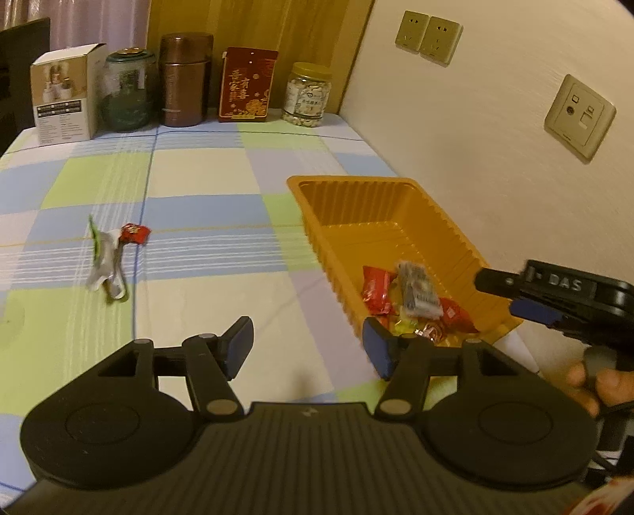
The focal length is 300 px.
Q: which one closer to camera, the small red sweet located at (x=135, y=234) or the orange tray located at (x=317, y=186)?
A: the small red sweet
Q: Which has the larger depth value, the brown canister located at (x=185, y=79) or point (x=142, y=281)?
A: the brown canister located at (x=185, y=79)
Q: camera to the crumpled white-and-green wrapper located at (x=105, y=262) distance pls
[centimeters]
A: 25.8 cm
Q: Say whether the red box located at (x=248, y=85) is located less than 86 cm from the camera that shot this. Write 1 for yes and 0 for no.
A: 1
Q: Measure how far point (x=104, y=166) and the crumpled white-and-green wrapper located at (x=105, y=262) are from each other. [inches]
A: 9.5 in
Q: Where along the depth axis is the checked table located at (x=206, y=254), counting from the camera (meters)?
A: 0.328 m
